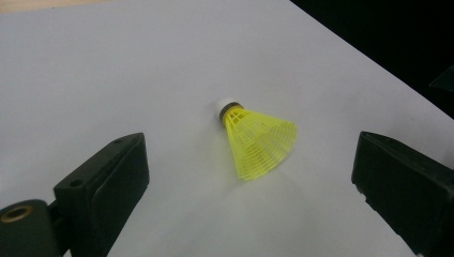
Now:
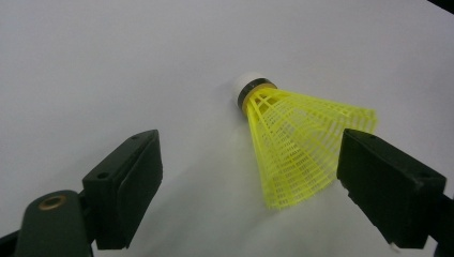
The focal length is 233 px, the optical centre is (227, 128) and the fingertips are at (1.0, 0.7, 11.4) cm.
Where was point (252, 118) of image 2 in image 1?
[228, 127]
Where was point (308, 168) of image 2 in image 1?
[263, 157]
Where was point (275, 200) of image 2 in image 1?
[243, 175]
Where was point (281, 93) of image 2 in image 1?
[246, 112]
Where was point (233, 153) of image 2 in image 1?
[216, 149]
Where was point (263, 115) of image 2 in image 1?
[236, 125]
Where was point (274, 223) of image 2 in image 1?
[242, 190]
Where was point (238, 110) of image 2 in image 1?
[219, 122]
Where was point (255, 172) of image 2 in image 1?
[231, 160]
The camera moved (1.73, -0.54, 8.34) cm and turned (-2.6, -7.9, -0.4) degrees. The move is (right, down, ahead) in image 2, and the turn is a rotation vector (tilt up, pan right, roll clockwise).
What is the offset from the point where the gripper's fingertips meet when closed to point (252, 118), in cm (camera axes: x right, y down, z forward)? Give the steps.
Same point in image 1: (228, 127)
Lens distortion: small
With the camera's turn undone = (228, 127) rotated by (2.6, 7.9, 0.4) degrees = (260, 116)
Parallax in x = 260 − 252 = 8 px, too small to triangulate
Depth by eye ≈ 13.0 cm
Right of the camera = (x − centre x) × depth / focal length = (252 − 227) × 13.0 / 233 = 1.4 cm
Down from the camera = (y − centre y) × depth / focal length = (118 − 128) × 13.0 / 233 = -0.6 cm
From the fingertips = (right, down, depth) − fingertips = (1.4, -0.6, 13.0) − (1.0, 0.7, 11.4) = (0.4, -1.3, 1.6) cm
Between the fingers? no
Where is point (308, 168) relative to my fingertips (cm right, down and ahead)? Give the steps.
Same point in image 1: (263, 157)
Lens distortion: small
With the camera's turn undone = (263, 157) rotated by (2.6, 7.9, 0.4) degrees = (296, 147)
Parallax in y = 147 − 168 = -21 px
Pixels from centre = 147 − 128 = 19 px
Depth = (focal length × move down − pixels from centre × move ahead) / parallax = (233 × (-0.54) − 19 × 8.34) / (-21) = (-125.82 − 158.46) / (-21) = -284.28 / (-21) = 13.5 cm
Right of the camera = (x − centre x) × depth / focal length = (308 − 227) × 13.5 / 233 = 4.7 cm
Down from the camera = (y − centre y) × depth / focal length = (168 − 128) × 13.5 / 233 = 2.3 cm
From the fingertips = (right, down, depth) − fingertips = (4.7, 2.3, 13.5) − (1.0, 0.7, 11.4) = (3.7, 1.6, 2.1) cm
Between the fingers? no
